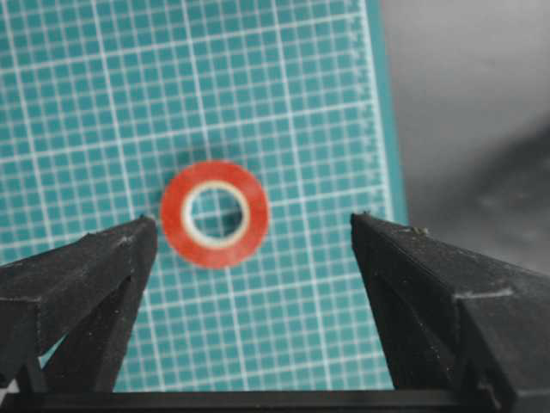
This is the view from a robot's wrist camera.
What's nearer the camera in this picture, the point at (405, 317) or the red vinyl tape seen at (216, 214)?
the point at (405, 317)
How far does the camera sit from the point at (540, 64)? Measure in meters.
0.320 meters
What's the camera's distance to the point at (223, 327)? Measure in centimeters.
33.1 centimeters
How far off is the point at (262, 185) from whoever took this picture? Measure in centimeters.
32.4 centimeters
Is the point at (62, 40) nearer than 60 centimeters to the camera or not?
yes
